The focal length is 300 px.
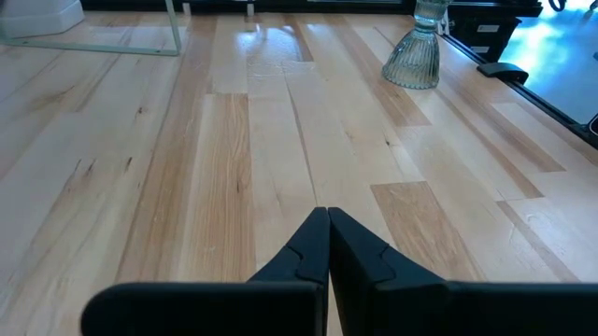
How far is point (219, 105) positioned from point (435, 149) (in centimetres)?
21.1

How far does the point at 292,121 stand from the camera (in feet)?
0.954

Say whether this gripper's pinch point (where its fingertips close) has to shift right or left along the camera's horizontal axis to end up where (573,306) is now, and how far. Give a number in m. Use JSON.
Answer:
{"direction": "right", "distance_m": 0.022}

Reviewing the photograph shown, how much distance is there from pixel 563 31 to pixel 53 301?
4515mm

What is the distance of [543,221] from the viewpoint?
8.34 inches

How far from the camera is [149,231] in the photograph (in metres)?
0.191

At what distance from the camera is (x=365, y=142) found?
0.892ft

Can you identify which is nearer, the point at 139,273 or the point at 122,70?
the point at 139,273

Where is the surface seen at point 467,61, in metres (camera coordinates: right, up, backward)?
(0.237, 0.156, -0.427)

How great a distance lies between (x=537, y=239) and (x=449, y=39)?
401mm

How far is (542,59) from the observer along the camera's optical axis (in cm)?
256.7

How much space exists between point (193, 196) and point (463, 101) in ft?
0.994

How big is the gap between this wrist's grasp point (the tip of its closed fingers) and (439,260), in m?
0.113

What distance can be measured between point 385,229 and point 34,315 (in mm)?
200

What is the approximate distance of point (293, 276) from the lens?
2.37 inches

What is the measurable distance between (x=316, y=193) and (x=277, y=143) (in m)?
0.067

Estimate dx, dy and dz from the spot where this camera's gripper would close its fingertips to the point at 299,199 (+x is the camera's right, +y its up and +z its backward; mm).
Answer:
(-11, -1, -107)

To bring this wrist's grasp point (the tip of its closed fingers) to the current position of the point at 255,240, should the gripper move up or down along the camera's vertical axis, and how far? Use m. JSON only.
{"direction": "down", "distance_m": 0.024}

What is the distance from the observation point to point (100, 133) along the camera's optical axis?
0.263 m

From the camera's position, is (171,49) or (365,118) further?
(171,49)

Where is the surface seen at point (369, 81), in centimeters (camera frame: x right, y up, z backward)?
(8.2, 10.7, -36.3)

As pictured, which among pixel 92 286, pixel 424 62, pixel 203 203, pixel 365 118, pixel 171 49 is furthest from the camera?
pixel 171 49

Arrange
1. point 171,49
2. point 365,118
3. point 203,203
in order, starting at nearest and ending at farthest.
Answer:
point 203,203, point 365,118, point 171,49

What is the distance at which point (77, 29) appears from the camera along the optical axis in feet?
1.446

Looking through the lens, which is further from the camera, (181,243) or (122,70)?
(122,70)

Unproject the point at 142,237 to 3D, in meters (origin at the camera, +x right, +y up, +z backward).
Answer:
(-0.099, -0.042, -0.187)

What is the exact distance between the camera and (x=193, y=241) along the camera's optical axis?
0.613ft
